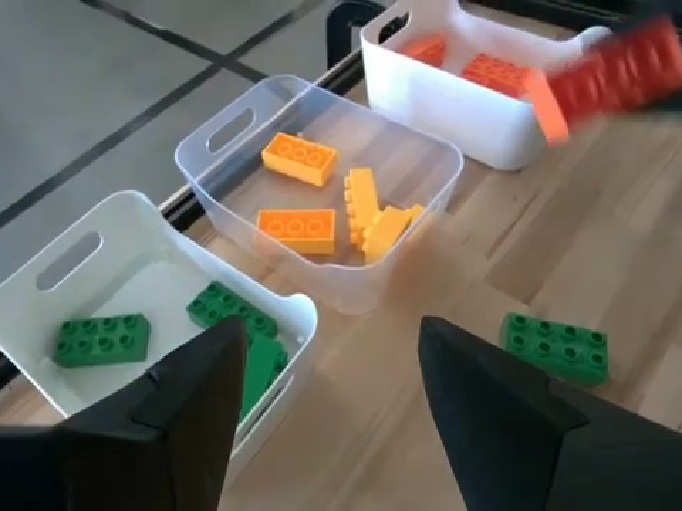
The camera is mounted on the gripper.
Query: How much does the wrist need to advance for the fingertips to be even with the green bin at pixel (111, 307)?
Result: 9.8in
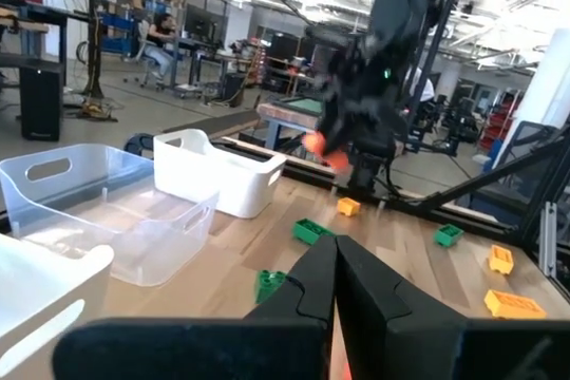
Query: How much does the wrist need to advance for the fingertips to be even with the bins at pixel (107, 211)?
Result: 12.4in
